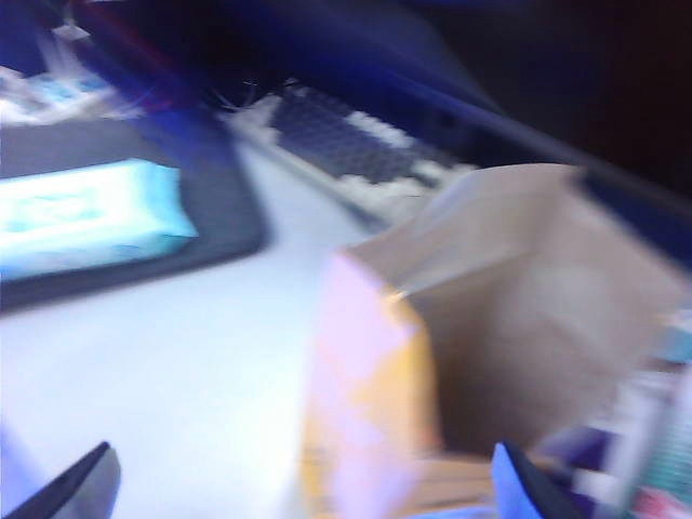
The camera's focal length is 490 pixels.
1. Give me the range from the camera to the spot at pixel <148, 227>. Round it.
That's 20 inches.
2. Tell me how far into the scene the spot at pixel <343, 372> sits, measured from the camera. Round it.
The camera is 10 inches from the spot at pixel <343, 372>.
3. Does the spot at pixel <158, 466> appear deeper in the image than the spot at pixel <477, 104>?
no
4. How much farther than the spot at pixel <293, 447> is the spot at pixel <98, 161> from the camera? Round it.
Close to 7 inches.
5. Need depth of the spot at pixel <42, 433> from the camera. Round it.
It's 16 inches away.
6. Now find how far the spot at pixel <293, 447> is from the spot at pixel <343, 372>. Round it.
I'd say 8 inches.
